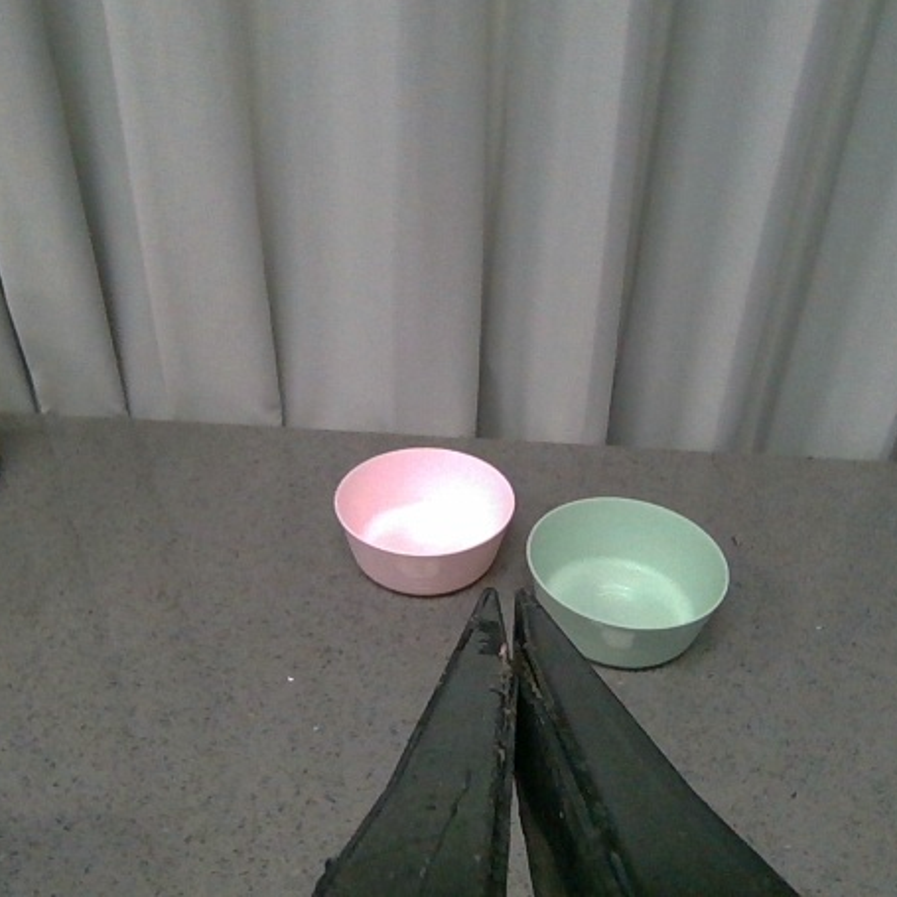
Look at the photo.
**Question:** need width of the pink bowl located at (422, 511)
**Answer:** 113 mm

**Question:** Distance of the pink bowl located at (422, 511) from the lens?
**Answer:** 575 mm

